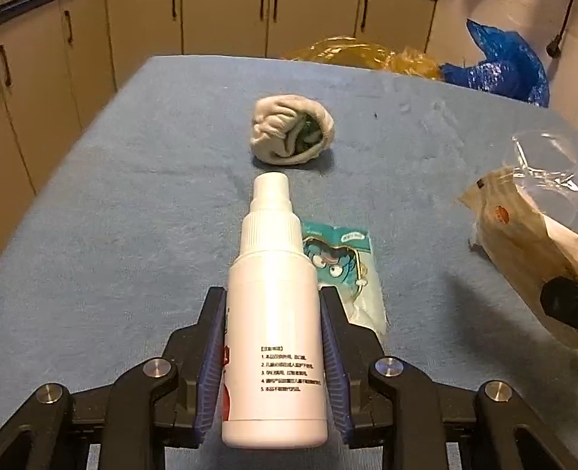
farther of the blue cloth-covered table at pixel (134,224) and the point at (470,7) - the point at (470,7)
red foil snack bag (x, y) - not in frame
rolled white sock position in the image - (291,129)
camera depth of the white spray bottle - 10.0 centimeters
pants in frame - no
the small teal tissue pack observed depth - 19.3 centimeters
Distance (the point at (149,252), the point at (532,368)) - 24.2 centimeters
